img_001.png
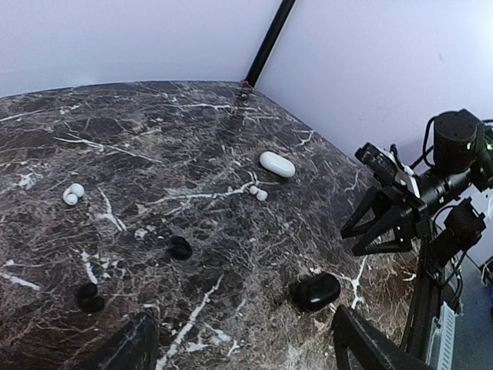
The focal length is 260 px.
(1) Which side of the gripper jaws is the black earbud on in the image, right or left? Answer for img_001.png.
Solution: left
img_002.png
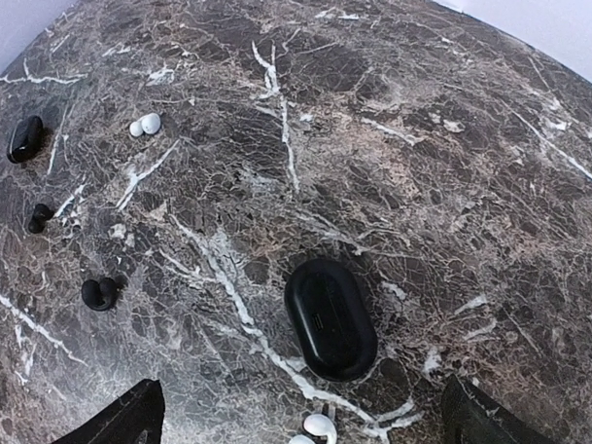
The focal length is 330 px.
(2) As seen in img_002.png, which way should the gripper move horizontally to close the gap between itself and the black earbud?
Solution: left
